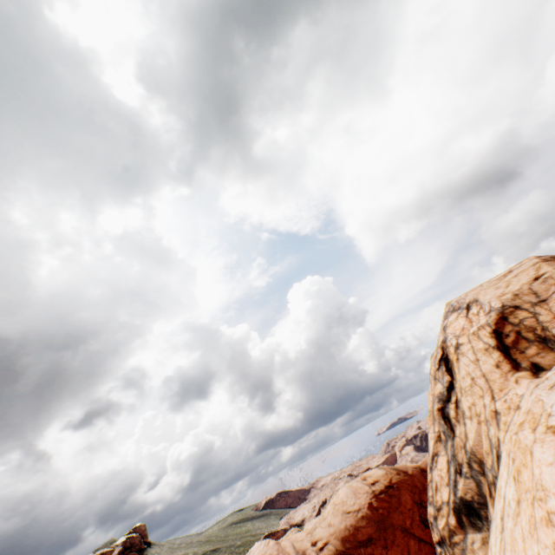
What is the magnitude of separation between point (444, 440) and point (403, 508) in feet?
24.7

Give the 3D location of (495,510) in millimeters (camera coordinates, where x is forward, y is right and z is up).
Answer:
(9477, 7448, -7951)

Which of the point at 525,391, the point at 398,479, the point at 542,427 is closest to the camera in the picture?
the point at 542,427

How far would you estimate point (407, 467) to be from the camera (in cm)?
2014

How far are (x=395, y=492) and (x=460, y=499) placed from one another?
7791mm

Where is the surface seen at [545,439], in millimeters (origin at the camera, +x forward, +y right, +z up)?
(7000, 6748, -4080)

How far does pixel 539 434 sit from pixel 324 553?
618 inches

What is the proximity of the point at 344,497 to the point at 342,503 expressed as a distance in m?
0.46

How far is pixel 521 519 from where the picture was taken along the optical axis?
7.56 m

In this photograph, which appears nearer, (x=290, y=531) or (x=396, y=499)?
(x=396, y=499)

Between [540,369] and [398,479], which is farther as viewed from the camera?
[398,479]

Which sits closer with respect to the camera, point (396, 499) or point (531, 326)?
point (531, 326)

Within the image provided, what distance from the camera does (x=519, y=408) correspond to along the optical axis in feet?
29.2

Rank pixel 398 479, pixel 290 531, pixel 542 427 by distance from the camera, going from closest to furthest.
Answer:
pixel 542 427 → pixel 398 479 → pixel 290 531

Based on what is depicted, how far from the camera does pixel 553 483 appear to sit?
614 centimetres

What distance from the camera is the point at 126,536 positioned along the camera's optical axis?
79938mm

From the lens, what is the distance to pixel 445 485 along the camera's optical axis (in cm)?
1273

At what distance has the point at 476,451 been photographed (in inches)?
438

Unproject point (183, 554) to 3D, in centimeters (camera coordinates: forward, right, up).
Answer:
(7950, -2696, -7938)

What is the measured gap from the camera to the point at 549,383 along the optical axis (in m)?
7.95

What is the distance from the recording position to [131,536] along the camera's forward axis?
3145 inches

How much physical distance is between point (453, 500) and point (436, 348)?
21.8 feet

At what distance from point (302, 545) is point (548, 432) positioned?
61.0 ft
